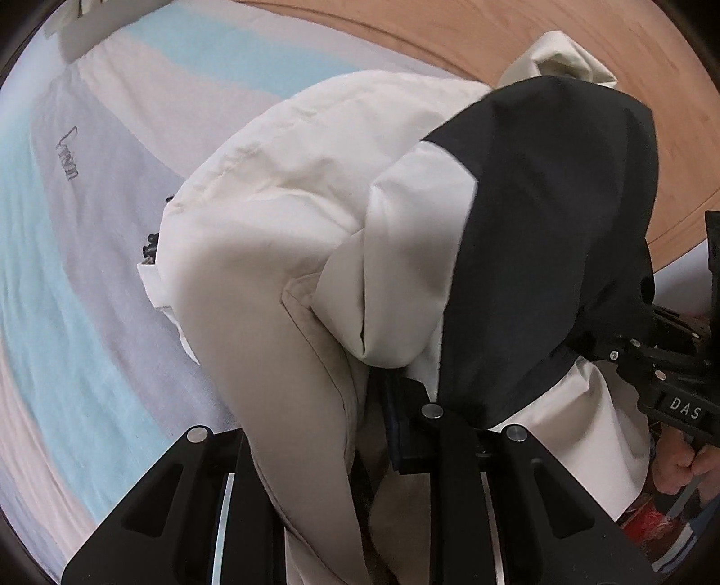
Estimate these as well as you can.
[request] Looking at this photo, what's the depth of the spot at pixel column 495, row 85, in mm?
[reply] 304 millimetres
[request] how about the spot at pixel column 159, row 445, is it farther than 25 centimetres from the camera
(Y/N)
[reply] N
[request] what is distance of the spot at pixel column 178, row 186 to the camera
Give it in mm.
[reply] 161 millimetres
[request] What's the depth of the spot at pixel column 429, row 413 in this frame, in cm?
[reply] 7.4 centimetres
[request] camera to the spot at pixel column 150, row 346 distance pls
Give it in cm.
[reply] 12.8 centimetres
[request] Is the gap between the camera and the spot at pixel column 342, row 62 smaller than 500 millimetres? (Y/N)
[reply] Y
